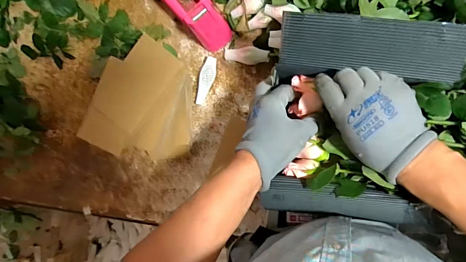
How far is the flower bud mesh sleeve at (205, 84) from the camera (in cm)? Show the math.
Edge pixels: (213, 56), (197, 105)
Physical size: about 9.3 cm
Size in the image = sqrt((213 - 197)^2 + (105 - 56)^2) = 52 px
Focal length: about 320 px
Depth = focal length * physical size / size in the image = 320 * 9.3 / 52 = 57.2 cm
